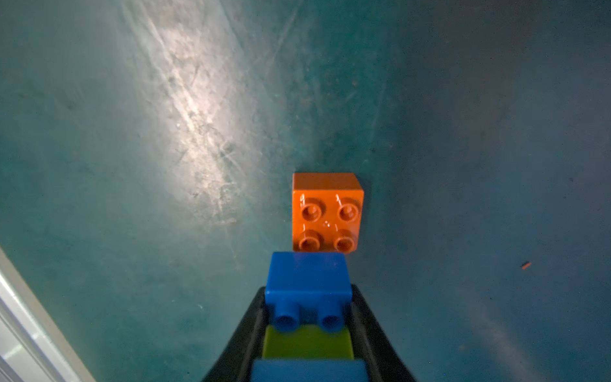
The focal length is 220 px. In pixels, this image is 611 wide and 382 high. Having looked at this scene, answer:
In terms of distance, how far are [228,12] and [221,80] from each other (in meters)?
0.023

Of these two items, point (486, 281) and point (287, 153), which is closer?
point (287, 153)

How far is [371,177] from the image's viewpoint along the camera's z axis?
0.115 meters

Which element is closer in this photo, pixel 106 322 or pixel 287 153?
pixel 287 153

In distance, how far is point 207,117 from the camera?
0.099 meters

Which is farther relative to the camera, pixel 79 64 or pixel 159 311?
pixel 159 311

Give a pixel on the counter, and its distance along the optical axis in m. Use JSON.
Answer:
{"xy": [126, 198], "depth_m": 0.112}

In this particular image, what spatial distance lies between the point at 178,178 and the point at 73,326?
5.33 inches

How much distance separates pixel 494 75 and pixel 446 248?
0.090 meters

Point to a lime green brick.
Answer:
(307,342)

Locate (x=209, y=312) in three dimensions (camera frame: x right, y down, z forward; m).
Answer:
(-0.065, 0.076, 0.148)

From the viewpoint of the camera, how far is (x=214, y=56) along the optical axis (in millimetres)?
89

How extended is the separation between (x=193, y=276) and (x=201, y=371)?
0.092m

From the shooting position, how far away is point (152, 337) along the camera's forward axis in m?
0.155

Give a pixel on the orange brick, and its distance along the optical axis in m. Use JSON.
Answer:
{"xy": [327, 211], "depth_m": 0.098}

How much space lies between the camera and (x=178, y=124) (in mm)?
99

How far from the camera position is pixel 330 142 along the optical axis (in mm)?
106

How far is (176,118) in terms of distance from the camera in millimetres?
98

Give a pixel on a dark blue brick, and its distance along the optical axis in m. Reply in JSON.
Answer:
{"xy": [307, 271], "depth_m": 0.087}

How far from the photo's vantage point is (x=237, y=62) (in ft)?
0.298

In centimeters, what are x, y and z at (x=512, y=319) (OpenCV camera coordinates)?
(15.3, 8.9, 16.6)
